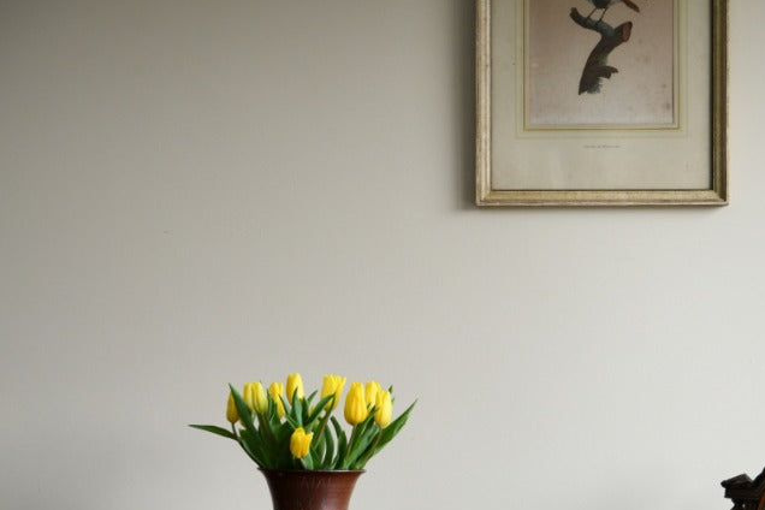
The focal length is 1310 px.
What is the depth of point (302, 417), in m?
2.350
